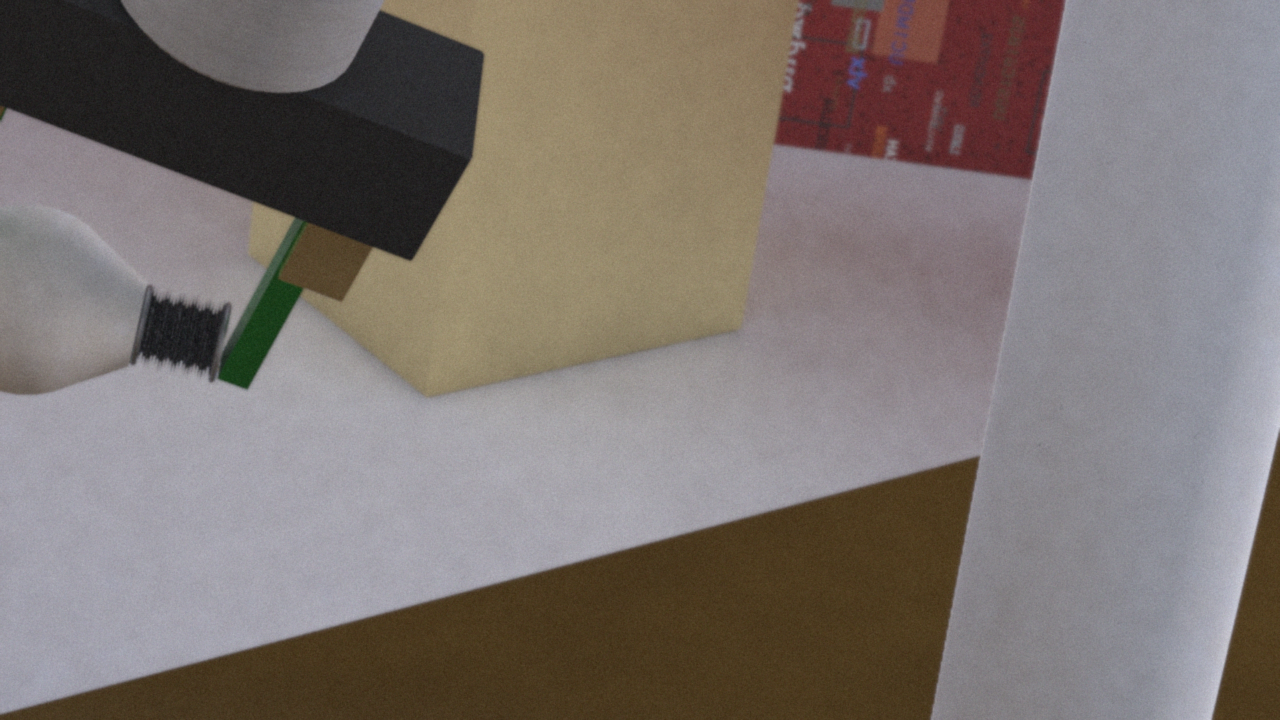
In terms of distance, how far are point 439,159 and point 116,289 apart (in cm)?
12.2

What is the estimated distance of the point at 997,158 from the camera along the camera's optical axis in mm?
3475

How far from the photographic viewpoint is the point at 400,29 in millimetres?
877

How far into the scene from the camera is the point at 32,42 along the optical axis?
0.829 metres

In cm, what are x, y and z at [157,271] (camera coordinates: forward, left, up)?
(297.1, 46.1, 8.4)

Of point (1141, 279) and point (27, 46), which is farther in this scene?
point (27, 46)

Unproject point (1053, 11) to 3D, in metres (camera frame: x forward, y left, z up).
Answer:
(3.396, -0.451, 0.380)

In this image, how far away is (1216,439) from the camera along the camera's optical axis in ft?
2.350

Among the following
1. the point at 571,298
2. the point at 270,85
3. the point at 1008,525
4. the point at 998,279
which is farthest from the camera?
the point at 998,279

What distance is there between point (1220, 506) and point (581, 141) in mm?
2084

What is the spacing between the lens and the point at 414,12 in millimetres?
2720

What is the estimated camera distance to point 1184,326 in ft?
2.300

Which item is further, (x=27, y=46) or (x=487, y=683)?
(x=487, y=683)

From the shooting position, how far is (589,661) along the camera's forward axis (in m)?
1.223

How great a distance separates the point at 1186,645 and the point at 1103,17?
158 millimetres

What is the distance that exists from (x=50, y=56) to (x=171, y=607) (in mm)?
1653

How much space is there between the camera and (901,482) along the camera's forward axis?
1392 mm
